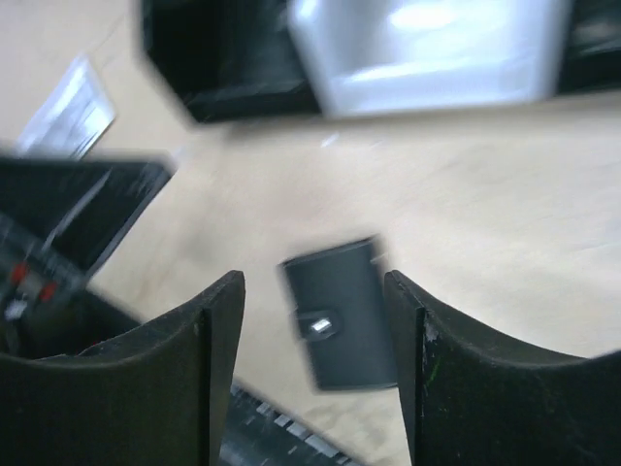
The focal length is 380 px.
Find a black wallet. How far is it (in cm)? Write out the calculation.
Location: (335, 283)
Endpoints: (328, 250), (362, 388)
Span in the image = sqrt((362 - 328)^2 + (388 - 250)^2) = 142 px
Real span: about 10.2 cm
Distance = focal length * real span / span in the image = 380 * 10.2 / 142 = 27.3 cm
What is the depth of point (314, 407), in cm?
31.8
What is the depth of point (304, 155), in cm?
29.4
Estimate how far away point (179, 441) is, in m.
0.081
